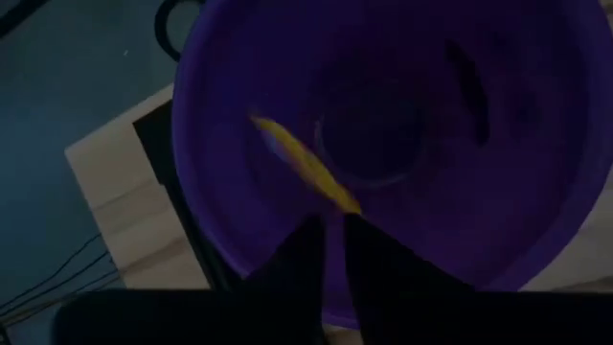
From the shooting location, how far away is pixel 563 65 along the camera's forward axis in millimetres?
111

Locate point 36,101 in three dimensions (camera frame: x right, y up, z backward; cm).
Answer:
(-117.4, 32.1, -132.4)

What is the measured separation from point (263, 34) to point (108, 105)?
1362 mm

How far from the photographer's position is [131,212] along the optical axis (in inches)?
12.22

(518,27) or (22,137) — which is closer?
(518,27)

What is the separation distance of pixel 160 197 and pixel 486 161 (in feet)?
0.904

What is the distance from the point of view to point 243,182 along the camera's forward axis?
0.524ft

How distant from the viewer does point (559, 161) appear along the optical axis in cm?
11.8

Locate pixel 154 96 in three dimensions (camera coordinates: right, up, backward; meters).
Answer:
(-0.146, 0.075, -0.291)

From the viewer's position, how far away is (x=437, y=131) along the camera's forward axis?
0.193 metres

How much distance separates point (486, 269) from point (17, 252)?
76.82 inches

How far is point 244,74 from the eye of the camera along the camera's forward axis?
6.03 inches

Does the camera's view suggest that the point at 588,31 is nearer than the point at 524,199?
Yes

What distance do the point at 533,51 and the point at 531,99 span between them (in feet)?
0.067

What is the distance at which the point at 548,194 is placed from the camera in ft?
0.393

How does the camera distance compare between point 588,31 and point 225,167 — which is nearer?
point 588,31

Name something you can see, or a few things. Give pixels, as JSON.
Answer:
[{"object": "falling yellow sweet", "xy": [304, 165]}]

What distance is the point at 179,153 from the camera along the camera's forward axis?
13.5cm
